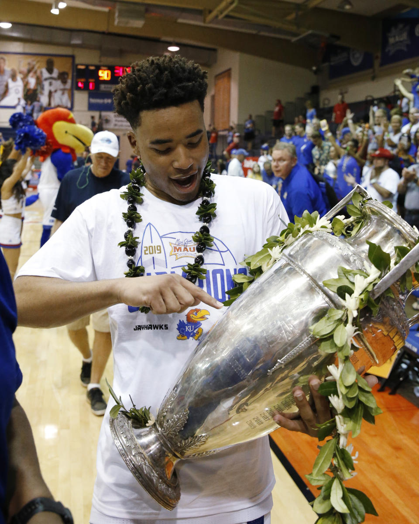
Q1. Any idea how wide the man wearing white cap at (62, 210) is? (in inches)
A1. 19.8 in or so.

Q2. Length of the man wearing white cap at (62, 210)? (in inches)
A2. I'd say 63.8 in.

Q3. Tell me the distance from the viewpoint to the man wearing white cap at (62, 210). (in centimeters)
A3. The depth is 458.2 cm.

